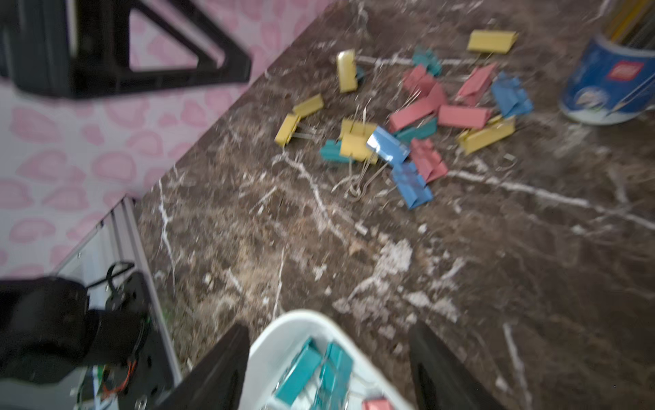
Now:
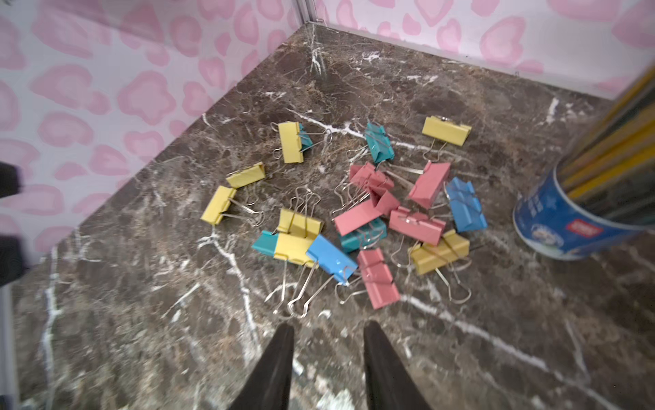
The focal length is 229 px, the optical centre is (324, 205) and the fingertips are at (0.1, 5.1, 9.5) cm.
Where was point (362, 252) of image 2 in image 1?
[414, 141]
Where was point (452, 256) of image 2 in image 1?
[498, 133]
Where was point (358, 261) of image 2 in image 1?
[411, 147]
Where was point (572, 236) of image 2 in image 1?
[616, 86]
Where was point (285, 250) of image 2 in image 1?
[348, 148]
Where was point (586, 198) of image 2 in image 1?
[626, 34]
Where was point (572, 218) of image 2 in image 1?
[614, 63]
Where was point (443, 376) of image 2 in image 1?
[490, 221]
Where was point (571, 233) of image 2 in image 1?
[614, 82]
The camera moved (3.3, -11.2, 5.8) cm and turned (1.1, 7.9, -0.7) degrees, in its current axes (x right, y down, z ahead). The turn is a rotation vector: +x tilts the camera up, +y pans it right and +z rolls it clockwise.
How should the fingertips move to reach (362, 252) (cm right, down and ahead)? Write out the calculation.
Same point in image 1: (414, 141)
Lens distortion: small, but non-square pixels can throw off triangulation
Depth ≈ 23.7 cm
Right of the camera ≈ 3.9 cm
Down from the camera ≈ 4.5 cm
From the fingertips = (right, down, depth) - fingertips = (3.9, 4.5, 23.7) - (0.1, 5.1, 9.5) = (3.8, -0.6, 14.2) cm
Between the fingers? no
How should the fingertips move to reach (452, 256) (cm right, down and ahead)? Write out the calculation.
Same point in image 1: (498, 133)
Lens distortion: small, but non-square pixels can throw off triangulation
Depth ≈ 22.0 cm
Right of the camera ≈ 12.3 cm
Down from the camera ≈ 4.6 cm
From the fingertips = (right, down, depth) - fingertips = (12.3, 4.6, 22.0) - (0.1, 5.1, 9.5) = (12.2, -0.5, 12.5) cm
Between the fingers? no
